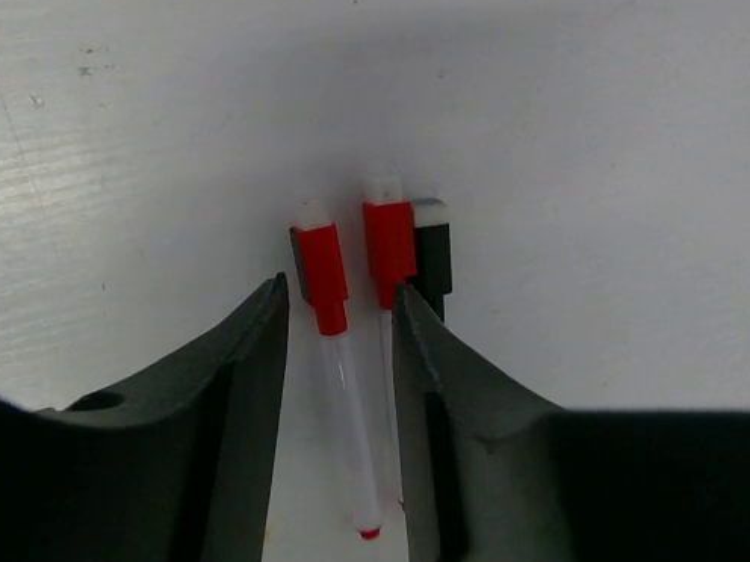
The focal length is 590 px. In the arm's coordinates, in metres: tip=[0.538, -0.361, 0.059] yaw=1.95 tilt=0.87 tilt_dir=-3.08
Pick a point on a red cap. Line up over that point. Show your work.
Red cap: pixel (389, 221)
Spot straight below the gripper: (315, 279)
Offset right in the picture ≈ 0.024 m
Offset up in the picture ≈ 0.016 m
Picture right, in the arm's axes = (cos(yaw), sin(yaw)) = (cos(1.95), sin(1.95)) = (-0.370, 0.929)
Picture up, in the arm's axes = (-sin(yaw), cos(yaw)) = (-0.929, -0.370)
Move = offset right * picture right + offset up * picture up = 0.024 * (-0.370, 0.929) + 0.016 * (-0.929, -0.370) = (-0.024, 0.016) m
Target = tip + move = (0.538, -0.361) + (-0.024, 0.016) = (0.514, -0.345) m
Distance to move = sqrt((-0.024)^2 + 0.016^2) = 0.029 m
Lined up already (within 0.02 m)? 0.029 >= 0.02, so no
